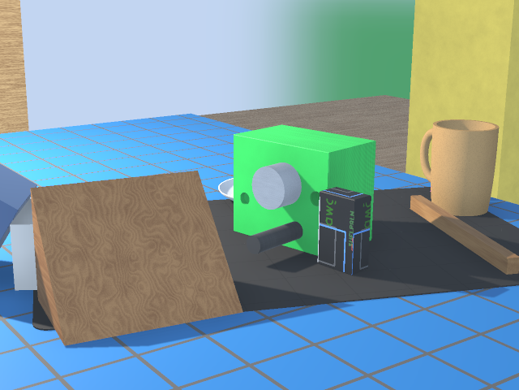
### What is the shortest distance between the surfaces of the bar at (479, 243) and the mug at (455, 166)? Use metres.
0.011 m

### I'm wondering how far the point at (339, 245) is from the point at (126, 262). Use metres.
0.199 m

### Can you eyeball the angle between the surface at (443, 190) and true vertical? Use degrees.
4 deg

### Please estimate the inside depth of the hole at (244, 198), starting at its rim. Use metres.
0.006 m

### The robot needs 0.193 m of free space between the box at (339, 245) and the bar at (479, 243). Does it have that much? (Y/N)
N

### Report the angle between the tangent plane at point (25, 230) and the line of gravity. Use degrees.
0 deg

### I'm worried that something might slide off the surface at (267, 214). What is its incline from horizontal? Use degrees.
90 deg

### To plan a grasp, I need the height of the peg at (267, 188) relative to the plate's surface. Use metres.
0.025 m

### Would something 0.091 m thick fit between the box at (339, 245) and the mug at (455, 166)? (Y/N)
Y

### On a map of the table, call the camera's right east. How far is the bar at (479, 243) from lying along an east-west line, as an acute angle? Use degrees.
77 deg

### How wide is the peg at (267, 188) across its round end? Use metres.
0.041 m

